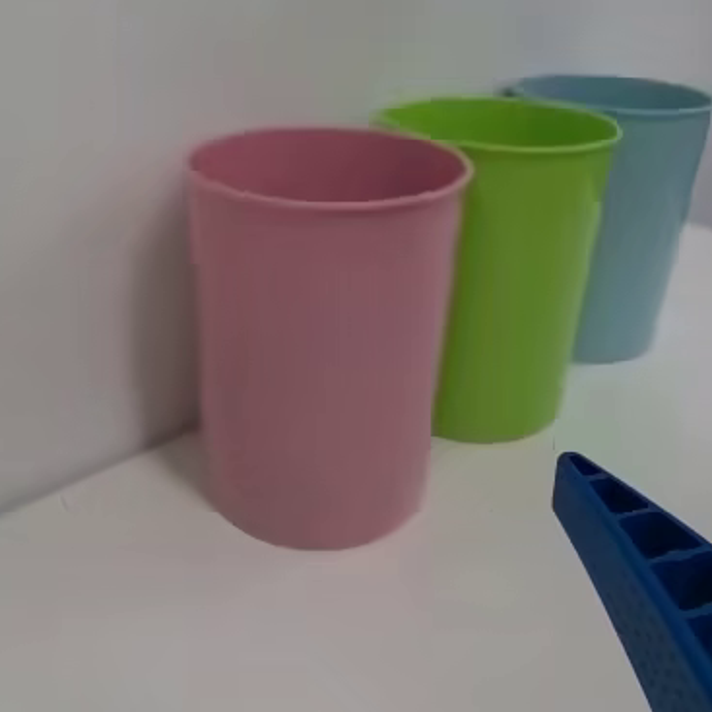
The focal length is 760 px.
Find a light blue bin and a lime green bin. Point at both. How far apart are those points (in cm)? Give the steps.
Light blue bin: at (662, 144), depth: about 58.4 cm
Lime green bin: at (532, 210), depth: about 48.9 cm
Offset across the image: about 14.6 cm
Depth offset = 58.4 - 48.9 = 9.5 cm
Straight-line distance = sqrt(offset across the image^2 + depth offset^2) = sqrt(14.6^2 + 9.5^2) = 17.4 cm
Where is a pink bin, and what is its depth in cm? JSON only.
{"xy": [323, 295], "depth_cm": 39.2}
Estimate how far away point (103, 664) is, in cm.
38.9
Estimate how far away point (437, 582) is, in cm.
43.8
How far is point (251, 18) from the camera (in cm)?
49.2
